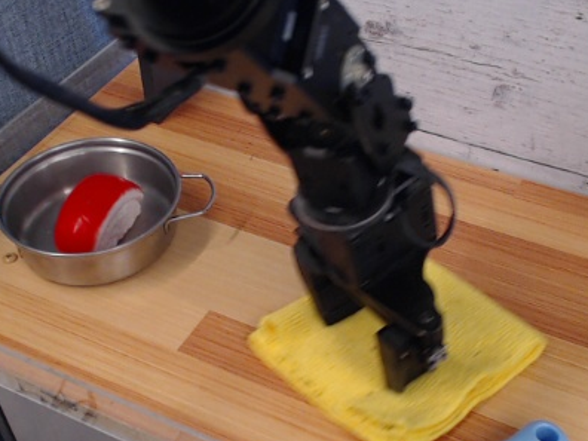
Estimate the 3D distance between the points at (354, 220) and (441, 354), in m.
0.076
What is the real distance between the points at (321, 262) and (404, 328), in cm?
6.2
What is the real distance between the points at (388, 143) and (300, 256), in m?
0.104
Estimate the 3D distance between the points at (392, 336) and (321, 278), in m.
0.061
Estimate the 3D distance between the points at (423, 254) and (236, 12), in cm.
18.7
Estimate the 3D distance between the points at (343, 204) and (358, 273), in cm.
4.0
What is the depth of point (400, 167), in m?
0.369
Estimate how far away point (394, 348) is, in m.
0.386
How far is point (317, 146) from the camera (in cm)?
33.4
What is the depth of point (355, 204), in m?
0.349
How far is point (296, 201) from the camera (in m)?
0.366
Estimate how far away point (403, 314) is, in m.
0.378
